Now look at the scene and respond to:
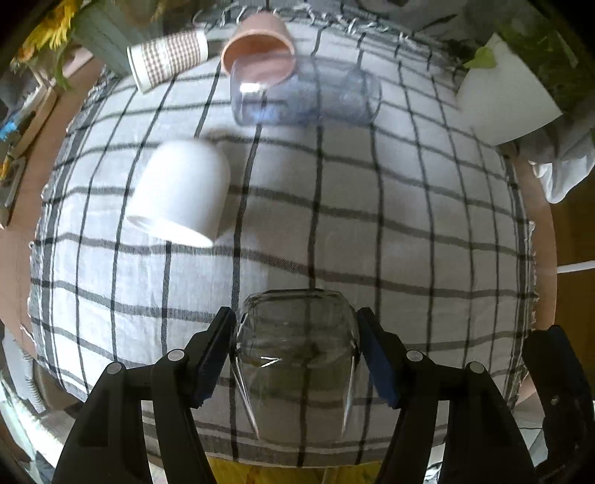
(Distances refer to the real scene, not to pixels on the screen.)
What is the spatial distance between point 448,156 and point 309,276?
0.773 feet

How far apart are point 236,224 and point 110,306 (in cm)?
14.6

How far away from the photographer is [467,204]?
0.714ft

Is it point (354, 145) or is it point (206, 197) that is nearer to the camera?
point (206, 197)

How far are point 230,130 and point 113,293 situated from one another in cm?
18.9

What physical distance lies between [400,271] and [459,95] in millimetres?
342

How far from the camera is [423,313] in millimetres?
183

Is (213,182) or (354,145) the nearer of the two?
(213,182)

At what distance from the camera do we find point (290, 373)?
0.316 feet

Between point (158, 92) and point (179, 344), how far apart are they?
0.28 metres

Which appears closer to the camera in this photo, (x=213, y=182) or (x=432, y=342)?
(x=213, y=182)

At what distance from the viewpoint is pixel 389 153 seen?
0.21 metres

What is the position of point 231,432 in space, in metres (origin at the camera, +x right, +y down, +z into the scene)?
(-0.054, 0.160, 0.148)

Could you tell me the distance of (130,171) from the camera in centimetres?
17.5

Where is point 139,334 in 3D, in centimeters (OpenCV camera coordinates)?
(-13.3, 7.3, 15.5)

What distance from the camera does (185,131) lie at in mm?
185

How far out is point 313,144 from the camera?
19.4 centimetres

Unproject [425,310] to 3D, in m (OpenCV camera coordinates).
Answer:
(0.127, 0.057, 0.185)

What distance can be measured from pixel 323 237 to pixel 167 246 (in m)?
0.13

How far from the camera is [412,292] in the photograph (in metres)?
0.18

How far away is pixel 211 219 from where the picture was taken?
0.422 feet
